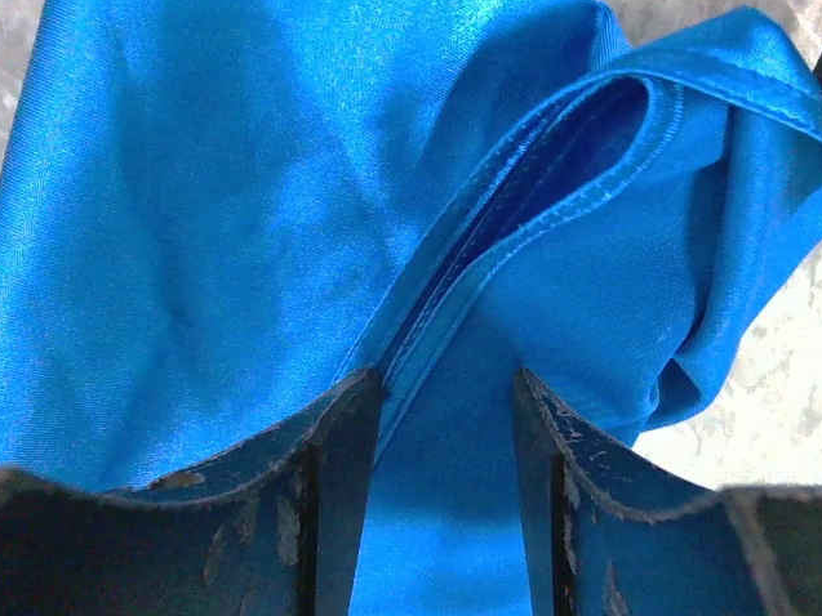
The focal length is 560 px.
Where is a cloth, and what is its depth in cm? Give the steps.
Position in the image: (445, 193)
Edge pixels: (6, 156), (729, 361)
Apparent size = √((729 - 6)² + (361 - 156)²) = 752 px
Real size ≈ 17.4 cm
Depth = focal length × real size / apparent size = 560 × 17.4 / 752 = 13.0 cm
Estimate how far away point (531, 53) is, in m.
0.135
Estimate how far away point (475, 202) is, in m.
0.136
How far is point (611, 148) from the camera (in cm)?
12.7
